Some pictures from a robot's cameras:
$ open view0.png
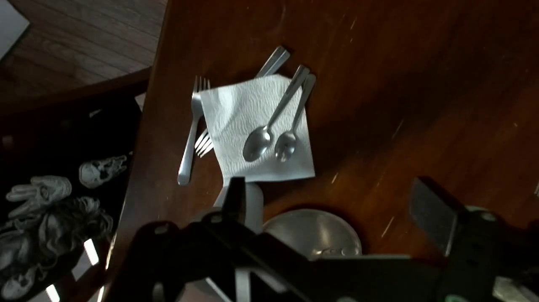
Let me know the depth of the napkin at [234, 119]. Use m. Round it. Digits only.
0.45
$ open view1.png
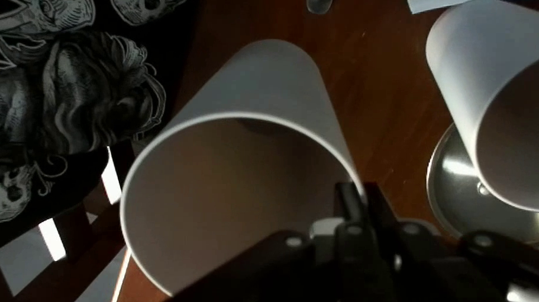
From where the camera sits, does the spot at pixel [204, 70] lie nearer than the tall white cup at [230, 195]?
no
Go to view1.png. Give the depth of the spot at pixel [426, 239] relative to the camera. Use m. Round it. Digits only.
0.12
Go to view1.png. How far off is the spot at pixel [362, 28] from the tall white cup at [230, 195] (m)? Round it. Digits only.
0.19
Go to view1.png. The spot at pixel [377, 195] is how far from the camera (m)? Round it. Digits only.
0.15
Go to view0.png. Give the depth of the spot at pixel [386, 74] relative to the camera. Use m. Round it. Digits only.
0.42
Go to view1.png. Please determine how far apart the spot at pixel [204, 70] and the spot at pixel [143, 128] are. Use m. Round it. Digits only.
0.08
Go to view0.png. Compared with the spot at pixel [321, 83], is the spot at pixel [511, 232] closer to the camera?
yes
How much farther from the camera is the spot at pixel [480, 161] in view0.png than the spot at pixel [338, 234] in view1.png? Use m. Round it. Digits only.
0.34
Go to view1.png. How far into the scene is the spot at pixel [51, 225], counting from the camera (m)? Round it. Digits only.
0.41
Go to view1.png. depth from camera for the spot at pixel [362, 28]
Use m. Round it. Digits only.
0.35
